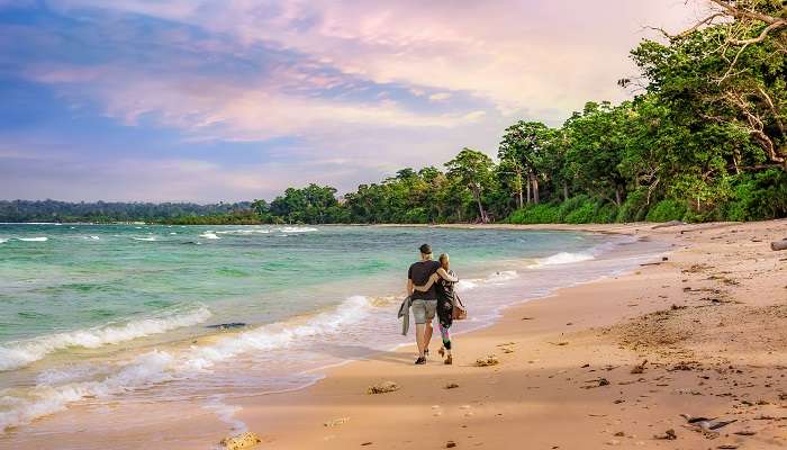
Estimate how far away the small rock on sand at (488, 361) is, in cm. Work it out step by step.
Endpoints: (475, 362), (498, 359)
Real span ≈ 32.5 cm
Span in the image = sqrt((498 - 475)^2 + (362 - 359)^2) = 23 px
Focal length ≈ 610 px
Distance from the camera = focal length * real span / span in the image = 610 * 32.5 / 23 = 862.0 cm
